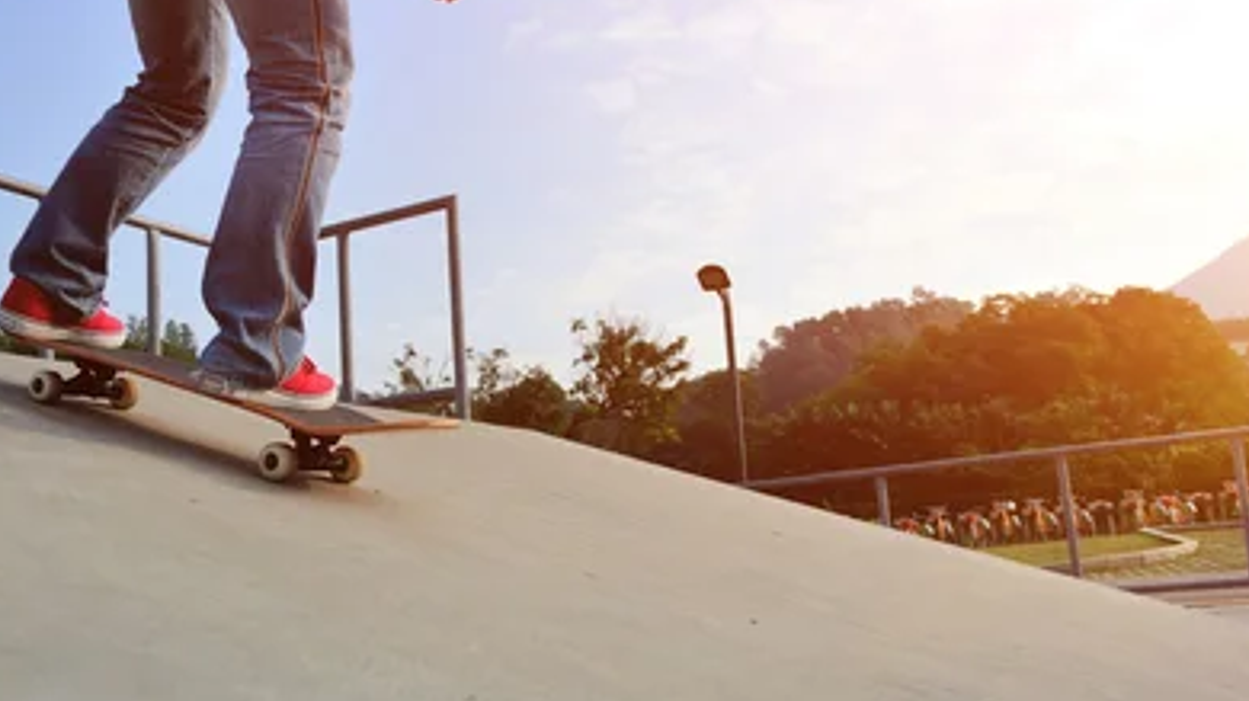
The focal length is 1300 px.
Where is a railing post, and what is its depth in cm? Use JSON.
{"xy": [459, 312], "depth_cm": 438.2}
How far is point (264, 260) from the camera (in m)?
2.14
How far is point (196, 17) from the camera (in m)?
2.38
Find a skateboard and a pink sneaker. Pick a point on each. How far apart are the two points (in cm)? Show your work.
Skateboard: at (273, 456), depth ≈ 215.4 cm
Pink sneaker: at (280, 395), depth ≈ 225.3 cm
Gap in the image plane ≈ 10.1 cm
Depth gap = 225.3 - 215.4 = 9.9 cm
Straight-line distance = √(gap in the image plane² + depth gap²) = √(10.1² + 9.9²) = 14.1 cm
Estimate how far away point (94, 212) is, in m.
2.31
